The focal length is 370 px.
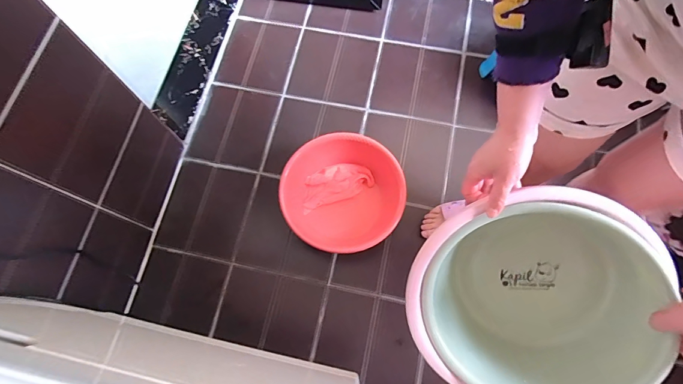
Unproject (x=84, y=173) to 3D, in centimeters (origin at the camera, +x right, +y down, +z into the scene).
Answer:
(-57.9, -4.1, 83.1)

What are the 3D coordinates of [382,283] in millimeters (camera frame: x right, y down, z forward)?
(123, 273, 1097)

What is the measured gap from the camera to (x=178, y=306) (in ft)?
3.523

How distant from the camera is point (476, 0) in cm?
135.4

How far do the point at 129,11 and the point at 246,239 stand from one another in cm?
117.9

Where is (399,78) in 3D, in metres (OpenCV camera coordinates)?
(0.204, -0.399, 1.296)

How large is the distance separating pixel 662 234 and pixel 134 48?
220.1cm

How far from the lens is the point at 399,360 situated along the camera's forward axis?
3.437 ft

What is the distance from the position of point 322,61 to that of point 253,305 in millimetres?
869

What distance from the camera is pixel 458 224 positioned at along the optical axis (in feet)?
1.656

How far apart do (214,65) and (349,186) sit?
0.670 meters

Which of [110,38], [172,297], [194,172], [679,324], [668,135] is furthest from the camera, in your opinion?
[110,38]

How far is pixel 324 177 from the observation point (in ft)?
3.823

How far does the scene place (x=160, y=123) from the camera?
116.8 cm

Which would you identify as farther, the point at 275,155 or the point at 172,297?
the point at 275,155

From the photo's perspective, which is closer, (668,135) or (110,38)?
(668,135)

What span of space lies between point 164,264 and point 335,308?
21.07 inches

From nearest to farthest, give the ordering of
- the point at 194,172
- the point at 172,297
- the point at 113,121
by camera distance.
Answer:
the point at 113,121 < the point at 172,297 < the point at 194,172

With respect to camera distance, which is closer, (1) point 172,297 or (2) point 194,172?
(1) point 172,297

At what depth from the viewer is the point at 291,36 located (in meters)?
1.348

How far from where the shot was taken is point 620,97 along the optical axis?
1.732 feet

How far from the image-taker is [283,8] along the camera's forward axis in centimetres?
138.7

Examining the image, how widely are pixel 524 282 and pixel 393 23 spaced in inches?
42.23
